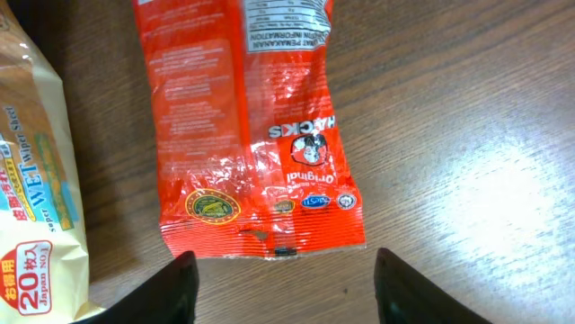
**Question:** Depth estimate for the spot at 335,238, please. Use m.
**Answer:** Roughly 0.159 m.

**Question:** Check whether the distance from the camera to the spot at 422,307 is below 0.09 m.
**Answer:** yes

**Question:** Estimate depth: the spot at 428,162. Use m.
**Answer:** Approximately 0.179 m.

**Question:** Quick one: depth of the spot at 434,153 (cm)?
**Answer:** About 17.8 cm.

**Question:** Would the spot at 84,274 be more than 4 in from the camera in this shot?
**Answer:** yes

